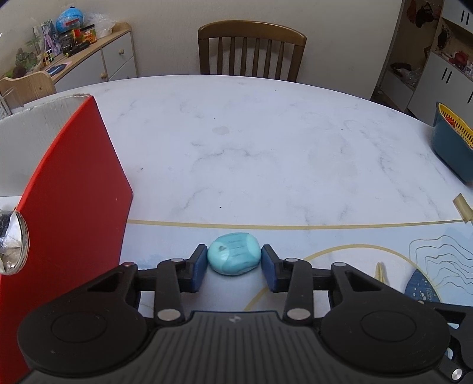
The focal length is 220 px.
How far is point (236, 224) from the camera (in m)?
0.188
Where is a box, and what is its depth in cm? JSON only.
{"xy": [61, 169], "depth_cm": 8.9}
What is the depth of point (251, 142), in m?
0.253
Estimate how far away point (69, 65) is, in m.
0.413
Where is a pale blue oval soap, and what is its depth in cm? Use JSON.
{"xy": [233, 253], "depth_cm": 14.1}
